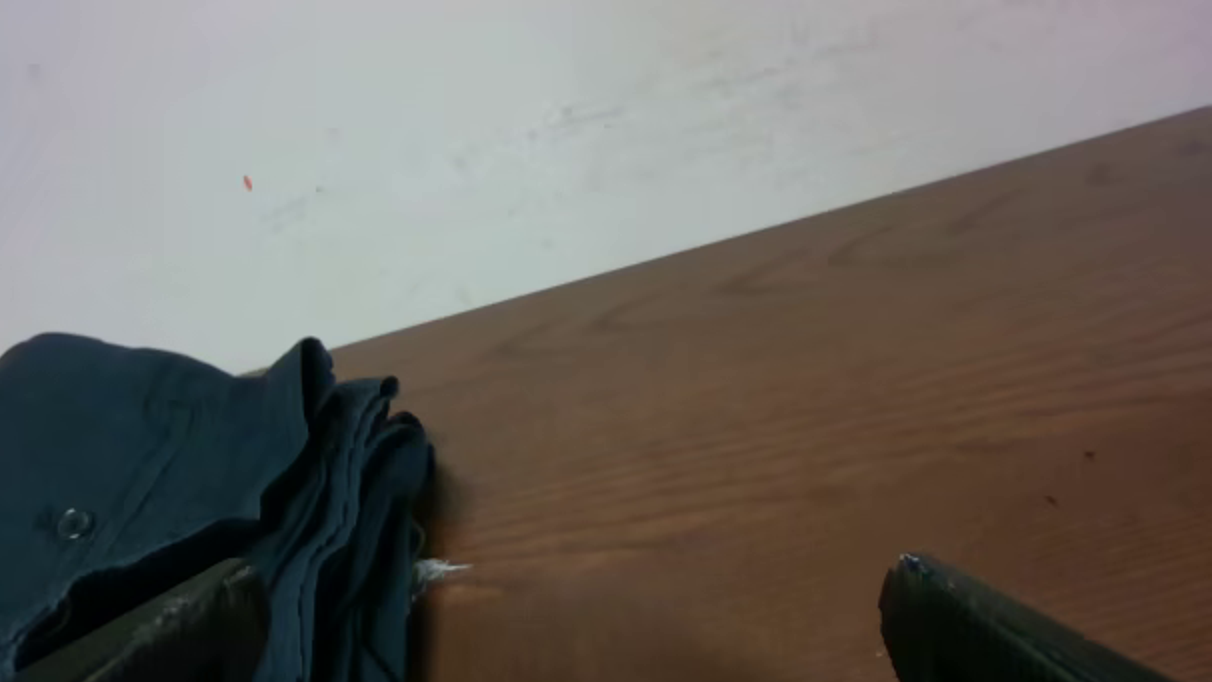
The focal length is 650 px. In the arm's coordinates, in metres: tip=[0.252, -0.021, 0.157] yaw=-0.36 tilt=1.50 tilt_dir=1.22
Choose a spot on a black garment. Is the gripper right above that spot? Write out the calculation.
Black garment: pixel (135, 467)
Spot straight below the gripper: below the image
Offset right in the image ~ -0.235 m
Offset up in the image ~ 0.179 m
Image right, in the arm's axes = (cos(yaw), sin(yaw)) = (cos(-0.36), sin(-0.36)) = (0.936, -0.352)
Image up, in the arm's axes = (-sin(yaw), cos(yaw)) = (0.352, 0.936)
Move = offset right * image right + offset up * image up = -0.235 * (0.936, -0.352) + 0.179 * (0.352, 0.936) = (-0.157, 0.250) m
Goal = tip + move = (0.252, -0.021) + (-0.157, 0.250) = (0.095, 0.229) m
Distance to move = sqrt((-0.157)**2 + 0.250**2) = 0.295 m
Lined up (within 0.02 m)? 0.295 >= 0.02, so no
